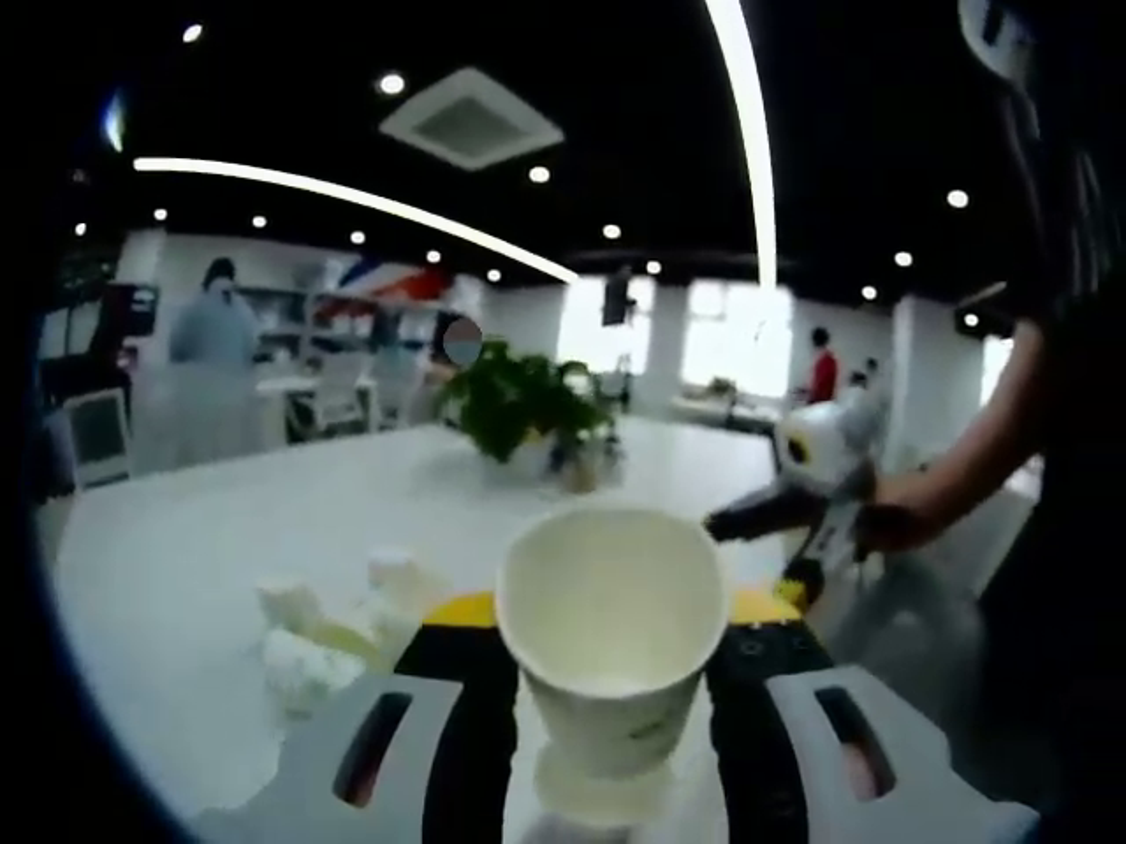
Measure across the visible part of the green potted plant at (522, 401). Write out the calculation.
True size: about 27.1 cm
Endpoints: (474, 442), (571, 361)
Size in pixels = sqrt((571 - 474)^2 + (442 - 361)^2) = 126 px
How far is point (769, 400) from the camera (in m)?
4.85
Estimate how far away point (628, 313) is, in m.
2.04
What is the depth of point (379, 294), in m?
4.55
